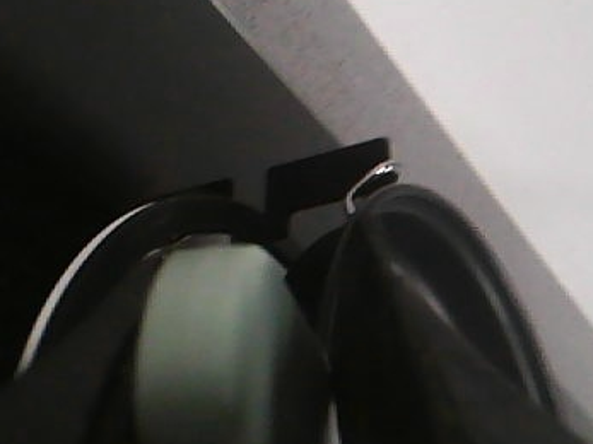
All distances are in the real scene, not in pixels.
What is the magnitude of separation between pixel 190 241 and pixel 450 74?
10.99 inches

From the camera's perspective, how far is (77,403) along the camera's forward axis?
81 millimetres

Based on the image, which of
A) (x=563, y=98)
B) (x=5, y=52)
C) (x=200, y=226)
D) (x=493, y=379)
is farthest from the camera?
(x=563, y=98)

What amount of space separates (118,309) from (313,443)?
0.103ft

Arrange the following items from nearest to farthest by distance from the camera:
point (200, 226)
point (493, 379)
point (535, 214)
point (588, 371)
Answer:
1. point (493, 379)
2. point (200, 226)
3. point (535, 214)
4. point (588, 371)

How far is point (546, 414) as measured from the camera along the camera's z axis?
0.285 ft

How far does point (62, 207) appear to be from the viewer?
0.783 feet

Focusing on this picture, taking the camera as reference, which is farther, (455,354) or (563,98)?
(563,98)

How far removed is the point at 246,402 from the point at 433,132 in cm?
42.7

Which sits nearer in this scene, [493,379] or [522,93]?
[493,379]

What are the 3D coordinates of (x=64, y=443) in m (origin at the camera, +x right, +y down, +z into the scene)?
(-0.020, 0.019, 0.074)

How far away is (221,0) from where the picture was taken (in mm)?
336

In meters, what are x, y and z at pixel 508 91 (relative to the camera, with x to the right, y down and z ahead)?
(0.124, -0.076, 0.488)

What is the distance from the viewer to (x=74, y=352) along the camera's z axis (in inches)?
3.64

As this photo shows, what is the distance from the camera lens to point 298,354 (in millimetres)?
113

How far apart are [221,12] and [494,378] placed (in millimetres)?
262

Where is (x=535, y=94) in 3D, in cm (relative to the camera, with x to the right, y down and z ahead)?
(13.9, -7.4, 48.7)

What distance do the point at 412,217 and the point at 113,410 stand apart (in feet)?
0.574

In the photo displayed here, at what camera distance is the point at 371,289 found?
0.116 metres

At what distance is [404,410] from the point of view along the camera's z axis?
9.6cm

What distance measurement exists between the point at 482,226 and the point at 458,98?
0.094 metres

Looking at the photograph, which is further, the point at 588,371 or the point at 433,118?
the point at 588,371

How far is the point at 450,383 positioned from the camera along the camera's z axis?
8.9 centimetres
